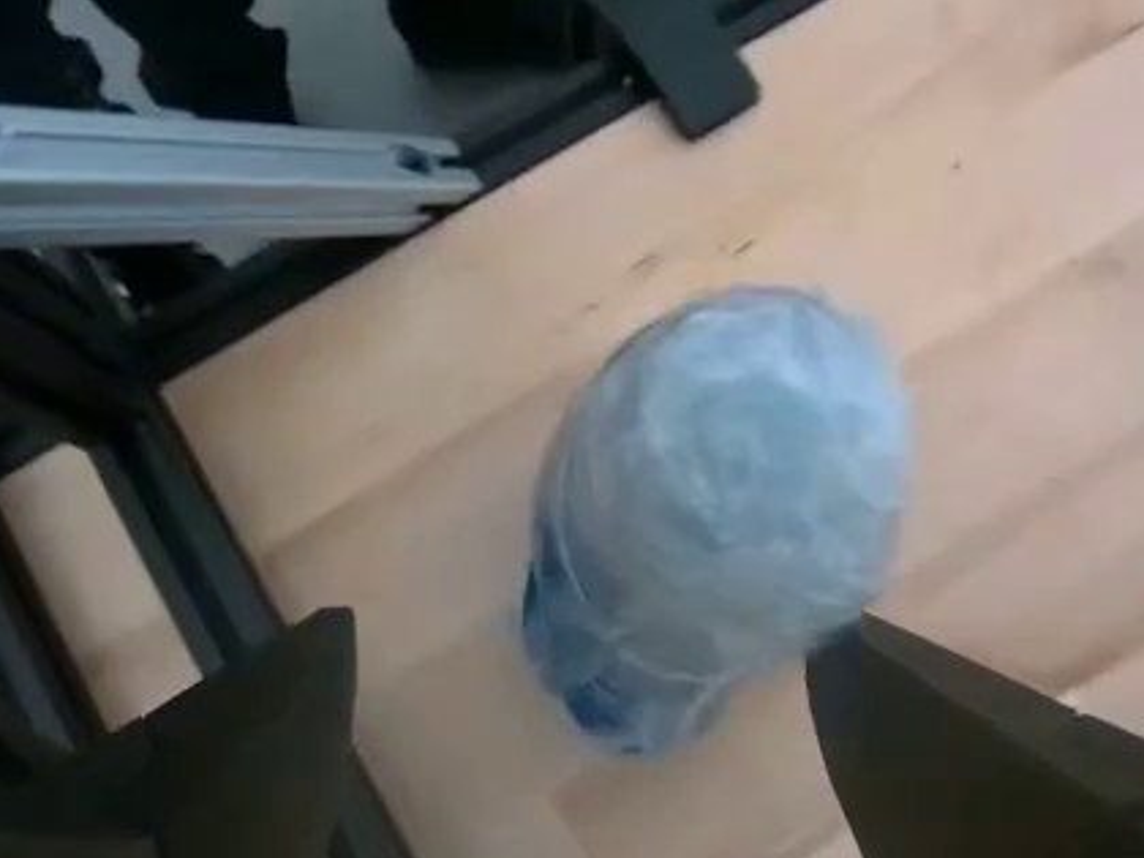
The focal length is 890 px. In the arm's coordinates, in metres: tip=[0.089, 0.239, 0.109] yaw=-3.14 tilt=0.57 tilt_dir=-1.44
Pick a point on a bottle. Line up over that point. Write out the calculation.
Bottle: at (725, 467)
Going straight down, the gripper lands at: (584, 664)
Offset right in the image ≈ 0.017 m
Offset up in the image ≈ 0.021 m
Image right, in the arm's axes = (cos(yaw), sin(yaw)) = (cos(-3.14), sin(-3.14)) = (-1.000, -0.002)
Image up, in the arm's axes = (-sin(yaw), cos(yaw)) = (0.002, -1.000)
Move = offset right · image right + offset up · image up = 0.017 · (-1.000, -0.002) + 0.021 · (0.002, -1.000) = (-0.017, -0.021) m
Goal = tip + move = (0.089, 0.239) + (-0.017, -0.021) = (0.072, 0.218) m
Distance to move = √((-0.017)² + (-0.021)²) = 0.027 m
Already lined up (within 0.02 m)? 0.027 ≥ 0.02, so no
